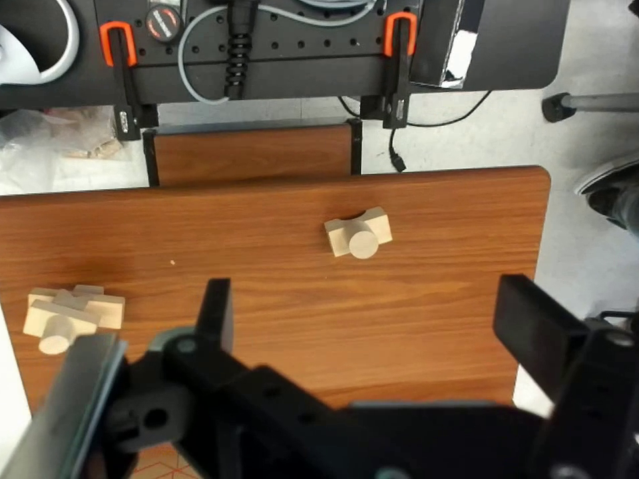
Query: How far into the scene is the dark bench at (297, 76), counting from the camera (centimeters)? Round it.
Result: 49 cm
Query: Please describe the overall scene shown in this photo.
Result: The view looks down on a brown tabletop on which pale wooden pieces rest in two groups. A black gripper occupies the lower part of the view. Beyond the tabletop is a dark work surface with cables and orange-and-black clamps, above a light grey floor.
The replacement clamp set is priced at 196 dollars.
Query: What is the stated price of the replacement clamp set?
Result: 196 dollars
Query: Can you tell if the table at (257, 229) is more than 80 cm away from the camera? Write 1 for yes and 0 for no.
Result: 0
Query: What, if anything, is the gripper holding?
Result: Nothing; it is empty.
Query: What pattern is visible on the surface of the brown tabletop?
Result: The tabletop shows a streaked wood-grain pattern.
